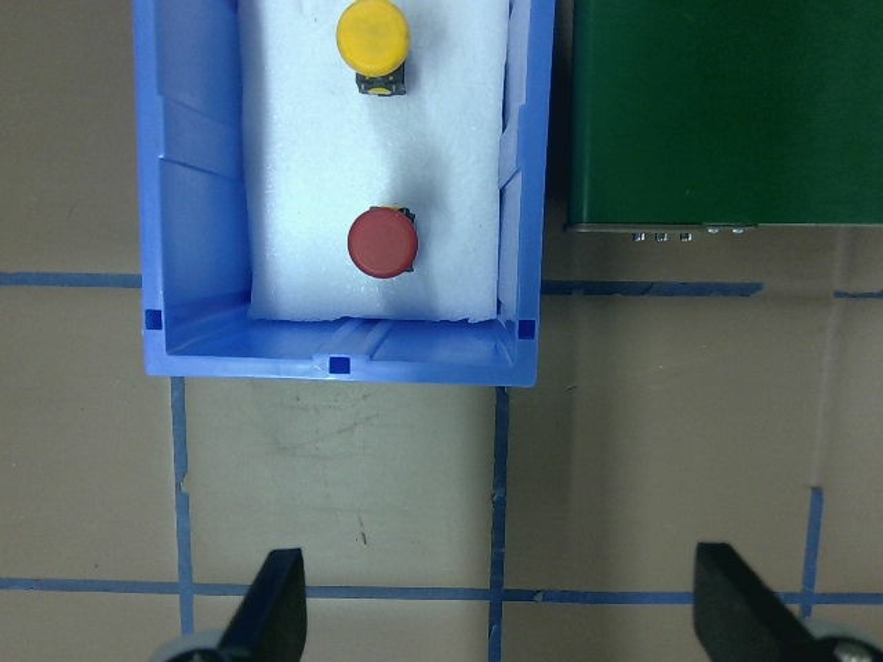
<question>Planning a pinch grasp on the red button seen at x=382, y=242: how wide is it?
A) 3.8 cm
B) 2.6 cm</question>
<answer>A</answer>
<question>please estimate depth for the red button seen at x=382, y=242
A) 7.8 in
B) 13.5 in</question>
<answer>B</answer>
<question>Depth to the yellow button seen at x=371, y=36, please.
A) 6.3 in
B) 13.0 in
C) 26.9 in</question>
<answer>B</answer>
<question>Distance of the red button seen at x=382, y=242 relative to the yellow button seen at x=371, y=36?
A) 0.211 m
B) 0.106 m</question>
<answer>B</answer>
